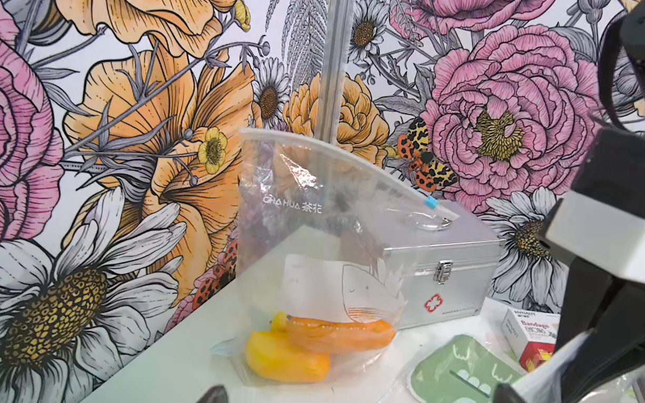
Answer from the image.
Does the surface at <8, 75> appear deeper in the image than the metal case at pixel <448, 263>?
no

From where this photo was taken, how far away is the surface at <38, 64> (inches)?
roughly 13.0 in

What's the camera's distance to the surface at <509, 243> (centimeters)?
roughly 73.4 cm

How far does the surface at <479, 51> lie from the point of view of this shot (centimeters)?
roughly 65.0 cm

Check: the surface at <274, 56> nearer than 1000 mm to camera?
yes

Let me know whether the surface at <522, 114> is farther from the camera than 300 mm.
yes

